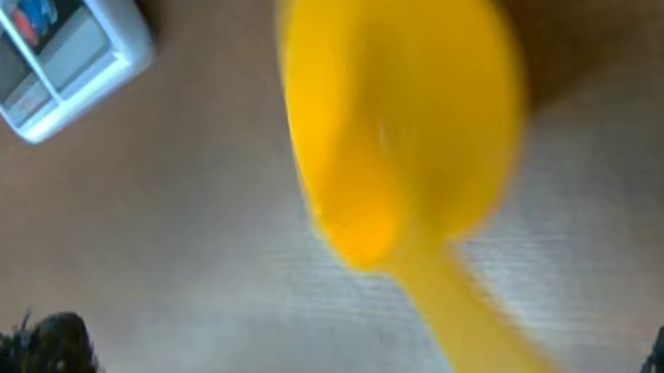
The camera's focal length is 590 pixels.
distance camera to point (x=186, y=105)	0.226 m
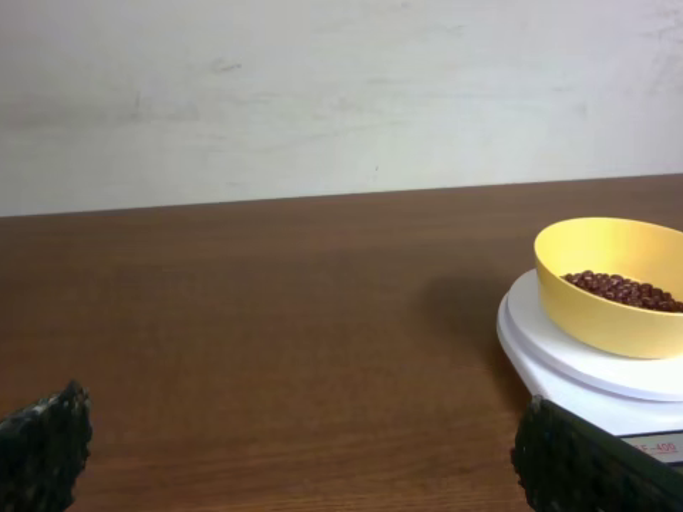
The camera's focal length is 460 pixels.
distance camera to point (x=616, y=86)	0.604 m
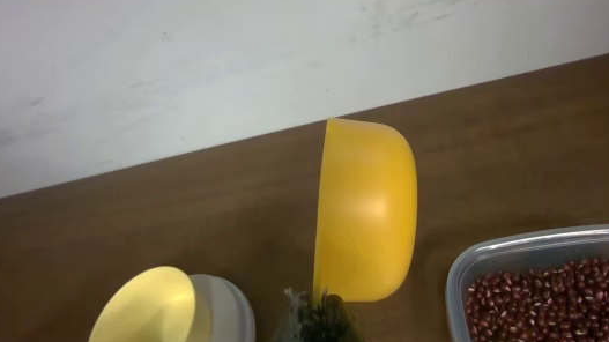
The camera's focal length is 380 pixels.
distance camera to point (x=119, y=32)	0.508 m
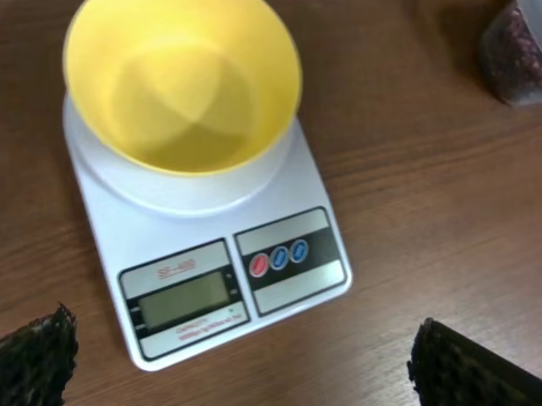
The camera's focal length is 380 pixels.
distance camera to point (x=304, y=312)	0.263 m
